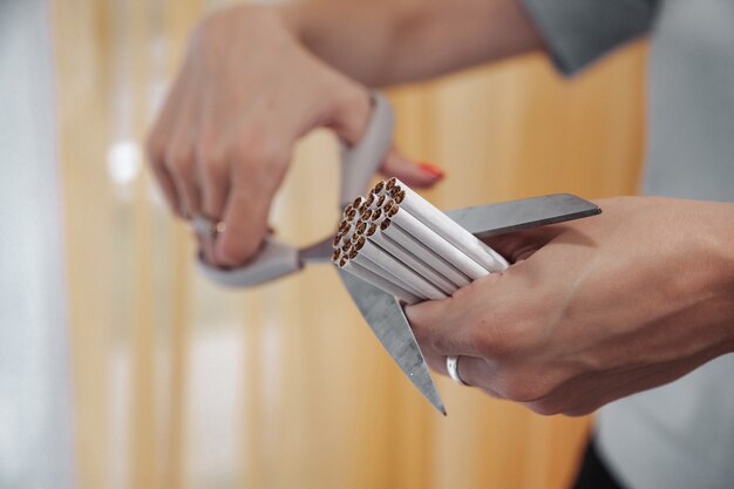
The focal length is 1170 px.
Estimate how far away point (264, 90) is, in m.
0.662
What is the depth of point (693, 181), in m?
0.667
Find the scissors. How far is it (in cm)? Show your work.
Pixel: (366, 293)
Endpoints: (211, 279), (595, 205)
Span in the image = √((595 − 211)² + (279 − 205)²) = 391 px
True span ≈ 18.4 cm
Distance = focal length × true span ÷ span in the image = 1170 × 18.4 ÷ 391 = 55.1 cm
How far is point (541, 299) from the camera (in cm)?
49.9
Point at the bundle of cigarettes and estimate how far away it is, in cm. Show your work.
Pixel: (409, 246)
Endpoints: (341, 223), (505, 267)
Span in the image = √((505 − 341)² + (267 − 223)²) = 170 px
True span ≈ 7.2 cm
Distance = focal length × true span ÷ span in the image = 1170 × 7.2 ÷ 170 = 49.6 cm
